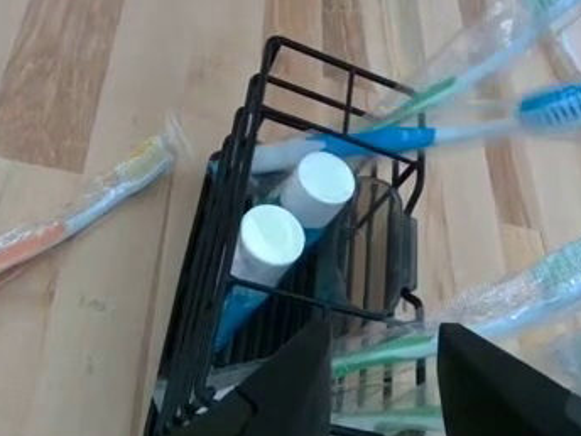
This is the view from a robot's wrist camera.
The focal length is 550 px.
1. distance from fingertips to the toothbrush seen at (19, 245)?
(1) 3.8 inches
(2) 7.9 inches
2
2. Along the approach direction, how far must the gripper still advance to reach the white cap seen at (320, 186)?
(1) 3.8 inches
(2) 2.4 inches
(3) 1.6 inches
(4) 5.9 inches
1
3. Is the closest approach of the TCP's axis to the white cap seen at (320, 186) within 1.7 inches?
(1) No
(2) Yes
2
